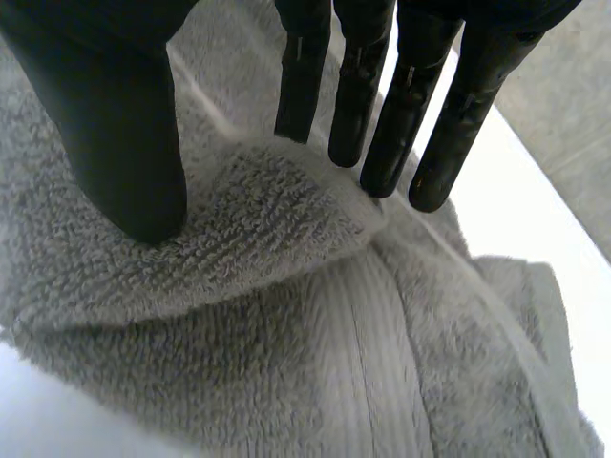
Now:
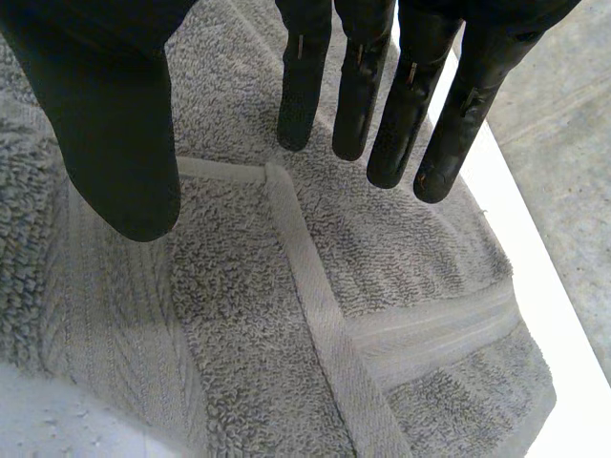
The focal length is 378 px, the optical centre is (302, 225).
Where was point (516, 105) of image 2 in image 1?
[558, 133]
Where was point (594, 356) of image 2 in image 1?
out of view
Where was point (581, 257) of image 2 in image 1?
out of view
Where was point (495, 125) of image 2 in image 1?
[540, 155]
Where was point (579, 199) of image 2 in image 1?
out of view
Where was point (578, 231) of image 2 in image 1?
out of view
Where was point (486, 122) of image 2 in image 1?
[529, 154]
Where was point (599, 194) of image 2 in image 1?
out of view
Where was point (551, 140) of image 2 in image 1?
[604, 165]
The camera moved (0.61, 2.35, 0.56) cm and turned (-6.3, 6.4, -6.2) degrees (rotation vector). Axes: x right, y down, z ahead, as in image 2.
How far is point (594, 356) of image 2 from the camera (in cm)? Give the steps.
Match in image 1: out of view, so can't triangulate
Estimated depth ≈ 45.9 cm
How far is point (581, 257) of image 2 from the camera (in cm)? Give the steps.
Match in image 1: out of view, so can't triangulate
Estimated depth ≈ 48.1 cm
